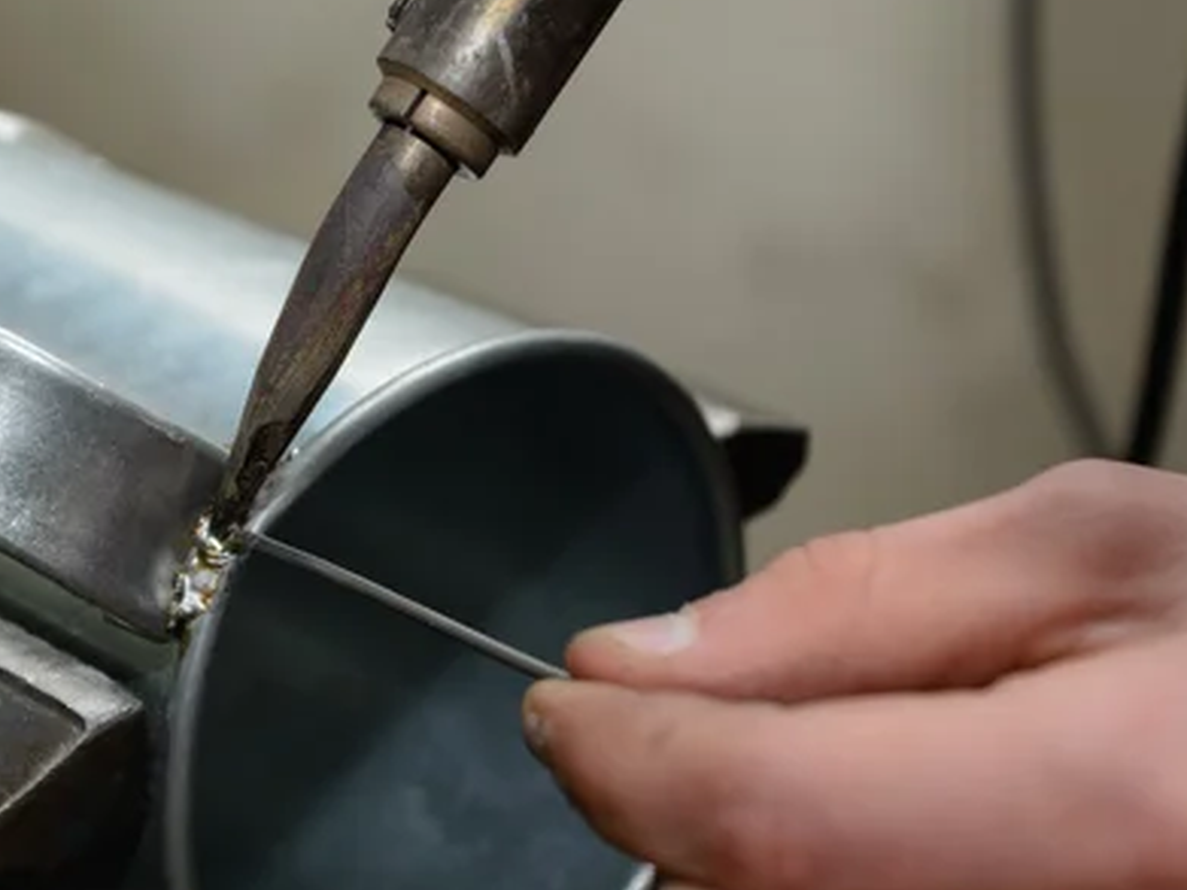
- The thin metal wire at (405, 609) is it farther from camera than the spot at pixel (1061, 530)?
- yes
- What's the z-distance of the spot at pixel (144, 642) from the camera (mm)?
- From the viewpoint of this photo, the spot at pixel (144, 642) is 310 millimeters away.
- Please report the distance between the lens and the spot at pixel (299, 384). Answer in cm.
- Relative to the camera, the spot at pixel (299, 384) sits at a depth of 28.9 centimeters.
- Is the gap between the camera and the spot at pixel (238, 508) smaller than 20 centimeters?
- no
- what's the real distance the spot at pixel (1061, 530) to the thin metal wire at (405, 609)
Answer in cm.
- distance from the spot at pixel (1061, 530) to the thin metal wire at (405, 609) is roughly 8.4 centimeters
